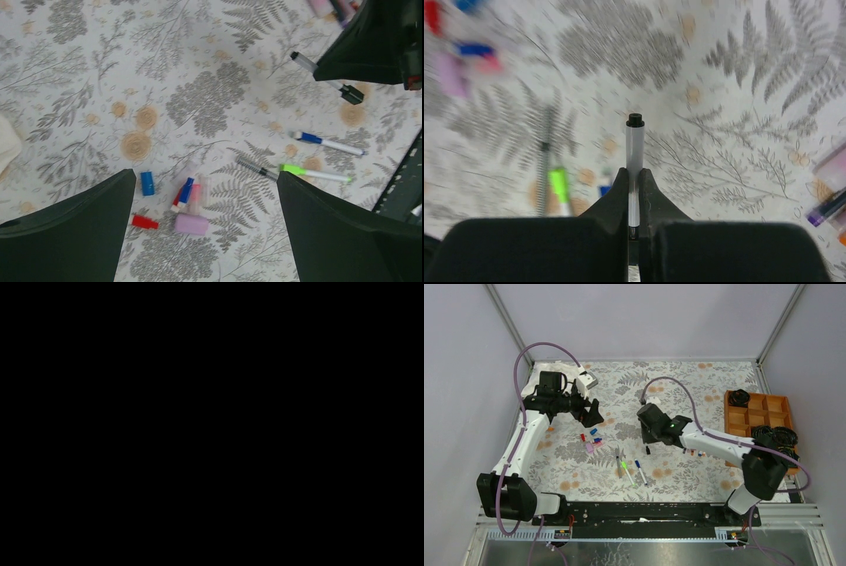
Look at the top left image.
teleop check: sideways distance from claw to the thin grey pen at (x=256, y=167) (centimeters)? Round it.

7 cm to the right

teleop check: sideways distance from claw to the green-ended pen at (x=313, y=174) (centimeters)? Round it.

15 cm to the right

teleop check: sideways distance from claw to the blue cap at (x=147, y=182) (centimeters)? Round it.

8 cm to the left

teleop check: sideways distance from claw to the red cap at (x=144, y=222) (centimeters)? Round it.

8 cm to the left

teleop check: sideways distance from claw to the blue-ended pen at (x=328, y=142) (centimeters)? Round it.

17 cm to the right

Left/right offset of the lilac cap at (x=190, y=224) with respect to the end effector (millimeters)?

25 mm to the left

